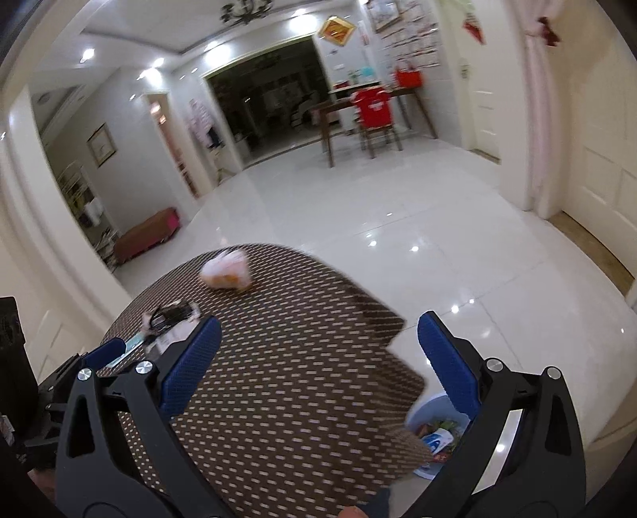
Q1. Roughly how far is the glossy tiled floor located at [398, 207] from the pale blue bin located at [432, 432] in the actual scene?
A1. My estimate is 148.4 cm.

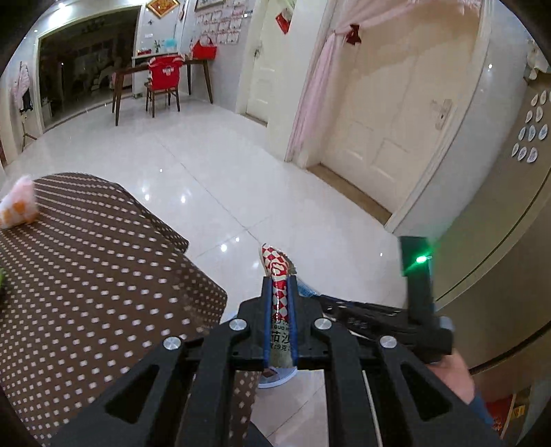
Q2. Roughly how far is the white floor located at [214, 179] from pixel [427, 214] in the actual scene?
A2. My estimate is 148.3 cm.

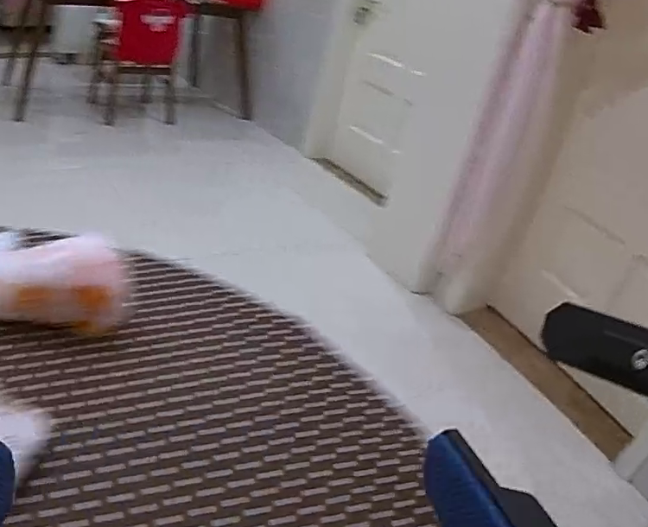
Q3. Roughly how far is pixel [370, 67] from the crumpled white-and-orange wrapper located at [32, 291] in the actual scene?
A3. My estimate is 265.8 cm.

